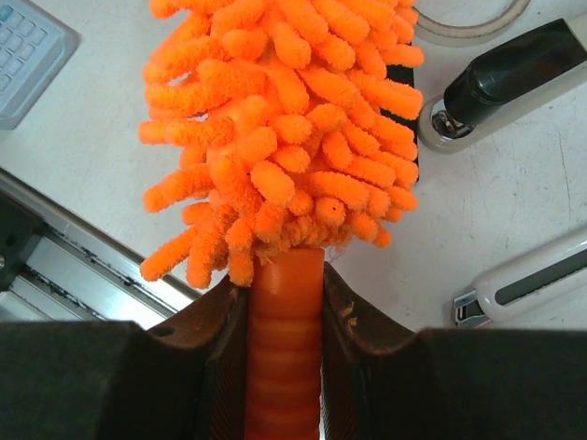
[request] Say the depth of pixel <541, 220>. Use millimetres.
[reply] 223 millimetres
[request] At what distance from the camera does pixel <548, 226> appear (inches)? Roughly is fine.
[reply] 9 inches
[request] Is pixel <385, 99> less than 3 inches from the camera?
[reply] no
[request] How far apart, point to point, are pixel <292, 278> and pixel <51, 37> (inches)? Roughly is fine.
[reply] 10 inches
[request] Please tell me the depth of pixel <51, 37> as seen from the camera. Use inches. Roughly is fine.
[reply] 10 inches
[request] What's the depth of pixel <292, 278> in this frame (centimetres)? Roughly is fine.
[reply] 11 centimetres
